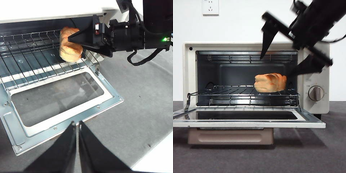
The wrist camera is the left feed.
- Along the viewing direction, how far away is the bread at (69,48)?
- Approximately 37.9 cm.
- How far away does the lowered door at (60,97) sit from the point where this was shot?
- The camera is 43.6 cm from the lowered door at (60,97).
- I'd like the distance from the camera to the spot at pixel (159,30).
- Estimated at 29.5 cm.
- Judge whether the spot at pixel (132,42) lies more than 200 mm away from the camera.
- Yep.
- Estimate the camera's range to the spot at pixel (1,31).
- 43.1 cm.
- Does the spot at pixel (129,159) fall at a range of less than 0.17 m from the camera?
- Nope.
